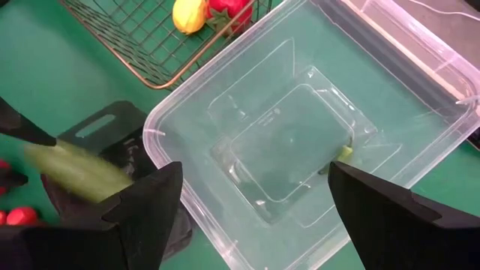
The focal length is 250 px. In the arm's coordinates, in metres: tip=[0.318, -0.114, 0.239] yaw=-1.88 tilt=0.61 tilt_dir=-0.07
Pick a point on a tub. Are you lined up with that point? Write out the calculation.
Tub: pixel (420, 97)
Where the gripper would land if lowered vertically: (275, 187)
Error right in the picture ≈ 0.203 m
Error up in the picture ≈ 0.120 m
Picture right, in the arm's axes = (cos(yaw), sin(yaw)) = (cos(-1.88), sin(-1.88)) = (-0.304, -0.953)
Picture up, in the arm's axes = (-sin(yaw), cos(yaw)) = (0.953, -0.304)
Move = error right · picture right + error up · picture up = 0.203 · (-0.304, -0.953) + 0.120 · (0.953, -0.304) = (0.053, -0.230) m
Target = tip + move = (0.318, -0.114) + (0.053, -0.230) = (0.371, -0.344) m
Length of the move = √(0.053² + (-0.230)²) = 0.236 m
Lined up (within 0.02 m)? 0.236 ≥ 0.02, so no
